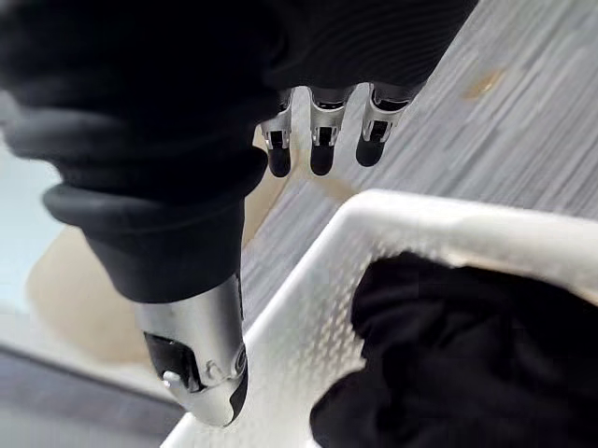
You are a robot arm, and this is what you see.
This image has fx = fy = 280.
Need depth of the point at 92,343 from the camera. 0.318 metres
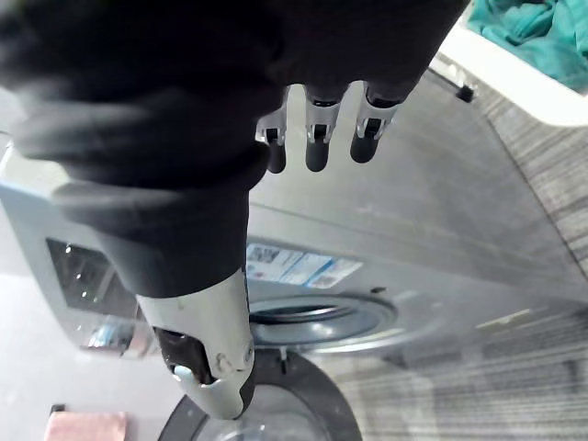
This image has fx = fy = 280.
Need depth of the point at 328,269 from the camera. 0.278 metres
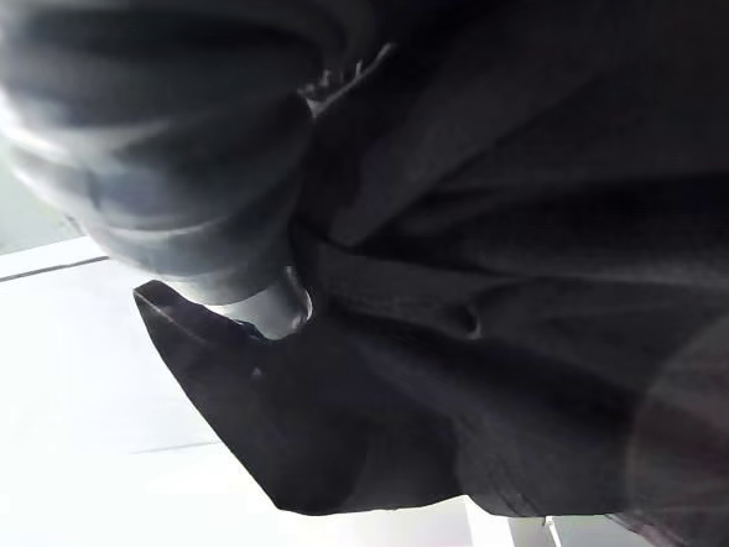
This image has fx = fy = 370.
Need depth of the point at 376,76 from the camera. 0.057 metres
